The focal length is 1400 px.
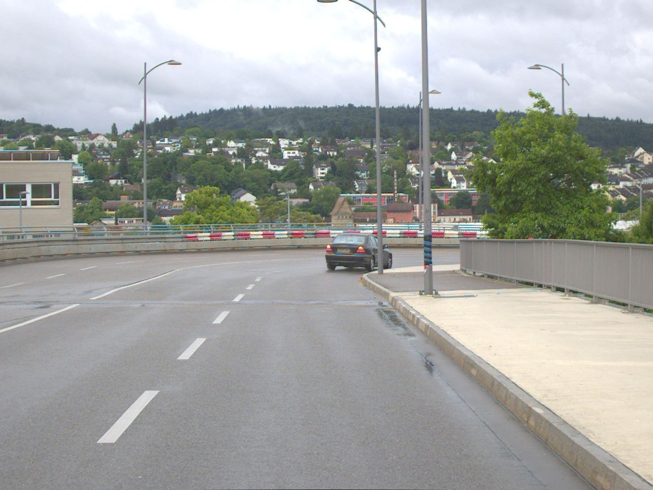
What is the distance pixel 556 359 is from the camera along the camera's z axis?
13840 millimetres

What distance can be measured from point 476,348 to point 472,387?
7.57 feet

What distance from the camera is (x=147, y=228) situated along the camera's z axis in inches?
2418

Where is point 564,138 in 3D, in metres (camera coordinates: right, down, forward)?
(6.33, -2.81, 37.28)

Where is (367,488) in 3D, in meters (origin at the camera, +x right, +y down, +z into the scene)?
(0.23, 1.39, 8.03)

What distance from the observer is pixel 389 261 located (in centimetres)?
4330

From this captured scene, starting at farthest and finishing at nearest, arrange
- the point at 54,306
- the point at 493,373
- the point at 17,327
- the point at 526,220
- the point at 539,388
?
the point at 526,220, the point at 54,306, the point at 17,327, the point at 493,373, the point at 539,388

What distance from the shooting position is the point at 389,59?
43.2 metres

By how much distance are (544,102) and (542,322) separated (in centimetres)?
2084

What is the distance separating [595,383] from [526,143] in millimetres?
26125

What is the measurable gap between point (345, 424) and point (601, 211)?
27.1m

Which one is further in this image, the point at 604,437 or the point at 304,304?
the point at 304,304

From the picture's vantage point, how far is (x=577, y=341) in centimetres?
1563

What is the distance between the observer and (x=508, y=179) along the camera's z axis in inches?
1545

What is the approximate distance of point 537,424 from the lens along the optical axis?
406 inches

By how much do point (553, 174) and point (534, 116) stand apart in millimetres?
2346

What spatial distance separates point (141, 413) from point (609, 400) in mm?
3662

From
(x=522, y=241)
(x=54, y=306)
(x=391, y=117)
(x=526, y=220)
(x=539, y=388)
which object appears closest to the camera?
(x=539, y=388)

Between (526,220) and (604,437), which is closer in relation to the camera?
(604,437)

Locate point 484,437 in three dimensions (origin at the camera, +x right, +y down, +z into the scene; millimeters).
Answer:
(1131, 1373, 10037)

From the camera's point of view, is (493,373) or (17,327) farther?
(17,327)

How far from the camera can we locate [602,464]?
27.2ft

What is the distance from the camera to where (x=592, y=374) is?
1243cm
